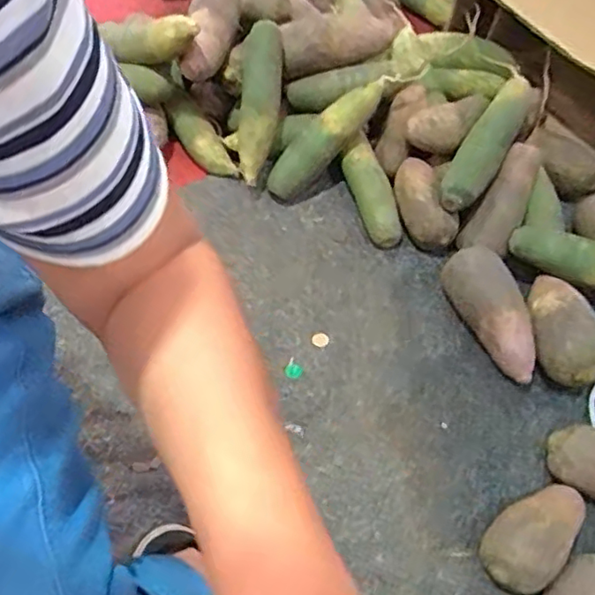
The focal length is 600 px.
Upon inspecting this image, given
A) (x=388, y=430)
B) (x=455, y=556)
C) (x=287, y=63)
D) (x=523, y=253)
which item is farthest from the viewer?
(x=287, y=63)

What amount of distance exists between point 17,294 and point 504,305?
0.54m

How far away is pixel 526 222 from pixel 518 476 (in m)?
0.32

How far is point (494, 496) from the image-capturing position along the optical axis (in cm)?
65.5

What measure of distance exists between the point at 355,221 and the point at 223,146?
0.707 feet

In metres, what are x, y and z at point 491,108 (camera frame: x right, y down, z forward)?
(0.254, -0.248, 0.816)

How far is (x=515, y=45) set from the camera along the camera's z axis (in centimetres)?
89.6

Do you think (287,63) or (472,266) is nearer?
(472,266)

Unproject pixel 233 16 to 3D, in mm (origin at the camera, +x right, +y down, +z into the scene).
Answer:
(-88, -382, 837)

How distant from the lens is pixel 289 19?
2.863 feet

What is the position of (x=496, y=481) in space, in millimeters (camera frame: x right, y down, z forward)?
(223, 207, 667)

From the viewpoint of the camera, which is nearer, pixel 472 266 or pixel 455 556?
pixel 455 556

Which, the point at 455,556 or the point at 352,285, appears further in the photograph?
the point at 352,285

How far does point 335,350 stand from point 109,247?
52.2 centimetres

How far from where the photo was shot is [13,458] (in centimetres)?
24.9

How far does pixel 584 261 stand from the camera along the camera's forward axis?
748 mm

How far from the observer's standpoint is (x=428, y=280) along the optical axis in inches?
31.32

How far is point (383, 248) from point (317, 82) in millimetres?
254

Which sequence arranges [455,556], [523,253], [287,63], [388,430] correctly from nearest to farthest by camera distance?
[455,556]
[388,430]
[523,253]
[287,63]

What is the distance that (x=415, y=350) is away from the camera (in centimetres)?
75.2

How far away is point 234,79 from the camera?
845mm

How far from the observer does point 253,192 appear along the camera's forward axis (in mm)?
860

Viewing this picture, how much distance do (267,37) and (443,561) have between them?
670 mm
